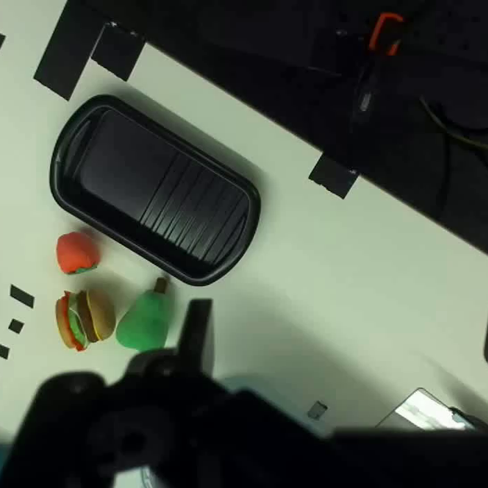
Query: Set the gripper width for the black tray: how wide is it, in meters?
Result: My estimate is 0.155 metres.
Query: Not the pixel distance, the real one: how far is the black tray seen at [137, 182] from the green toy pear seen at [144, 325], in meters?
Result: That's roughly 0.181 metres.
Query: Measure the black tray for me, longest side. Answer in meters.
Result: About 0.267 metres.
